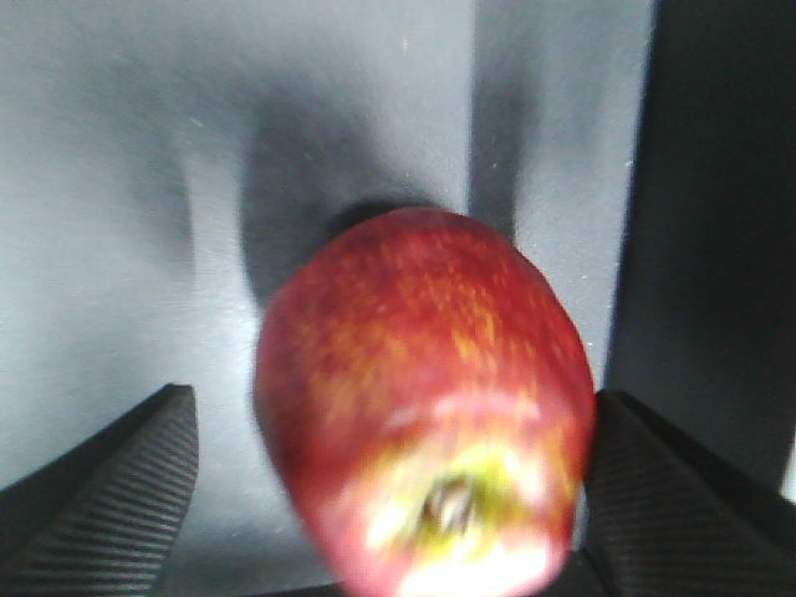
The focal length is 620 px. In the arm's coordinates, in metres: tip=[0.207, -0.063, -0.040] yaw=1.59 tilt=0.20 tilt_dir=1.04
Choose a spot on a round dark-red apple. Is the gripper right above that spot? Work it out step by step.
Round dark-red apple: at (424, 391)
Going straight down, the gripper lands at: (401, 433)
Gap right in the picture ≈ 0.000 m
Gap up in the picture ≈ 0.022 m
Picture right, in the arm's axes = (cos(yaw), sin(yaw)) = (cos(1.59), sin(1.59)) = (-0.019, 1.000)
Picture up, in the arm's axes = (-sin(yaw), cos(yaw)) = (-1.000, -0.019)
Move = gap right × picture right + gap up × picture up = 0.000 × (-0.019, 1.000) + 0.022 × (-1.000, -0.019) = (-0.022, 0.000) m
Target = tip + move = (0.207, -0.063) + (-0.022, 0.000) = (0.185, -0.063) m
Length of the move = √((-0.022)² + 0.000²) = 0.022 m
Lined up (within 0.02 m)? 0.022 ≥ 0.02, so no
